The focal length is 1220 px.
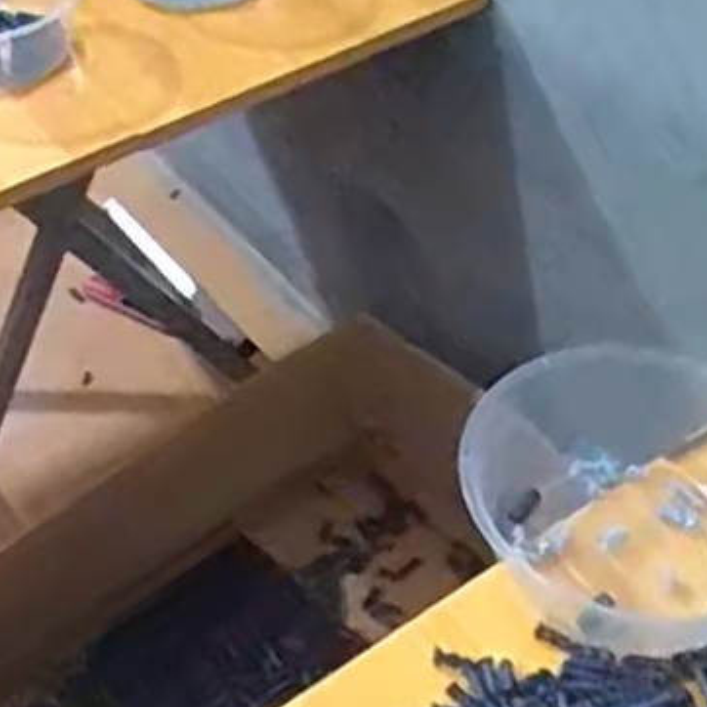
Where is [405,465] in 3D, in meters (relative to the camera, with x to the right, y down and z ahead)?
(0.046, 0.101, 1.111)

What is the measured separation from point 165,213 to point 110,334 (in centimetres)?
18.2

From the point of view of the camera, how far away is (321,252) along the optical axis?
56.47 inches

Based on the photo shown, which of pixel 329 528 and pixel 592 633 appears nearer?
pixel 592 633

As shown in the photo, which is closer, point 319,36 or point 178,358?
point 319,36

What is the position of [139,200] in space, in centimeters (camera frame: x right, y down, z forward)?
(-24.7, -17.7, 139.0)

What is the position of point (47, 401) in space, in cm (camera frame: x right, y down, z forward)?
(-33.1, 5.2, 130.3)

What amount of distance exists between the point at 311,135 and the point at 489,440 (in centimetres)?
81.9

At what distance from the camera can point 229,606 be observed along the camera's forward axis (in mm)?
1124

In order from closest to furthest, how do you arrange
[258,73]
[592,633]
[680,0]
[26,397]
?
[592,633] → [680,0] → [258,73] → [26,397]

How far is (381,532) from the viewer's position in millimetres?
1127

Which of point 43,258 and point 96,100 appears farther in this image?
point 43,258

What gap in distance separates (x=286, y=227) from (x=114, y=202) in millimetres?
205

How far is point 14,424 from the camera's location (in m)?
1.22

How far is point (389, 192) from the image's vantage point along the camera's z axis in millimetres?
1374

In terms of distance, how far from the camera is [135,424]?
4.172 ft

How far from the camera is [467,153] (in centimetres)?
133.9

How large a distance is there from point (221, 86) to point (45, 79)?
0.436 ft

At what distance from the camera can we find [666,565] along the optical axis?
0.55m

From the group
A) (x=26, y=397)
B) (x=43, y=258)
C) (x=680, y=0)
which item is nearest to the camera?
(x=680, y=0)

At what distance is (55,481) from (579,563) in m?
0.82

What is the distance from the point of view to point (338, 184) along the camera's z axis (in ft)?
4.49

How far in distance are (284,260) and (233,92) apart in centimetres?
62.7
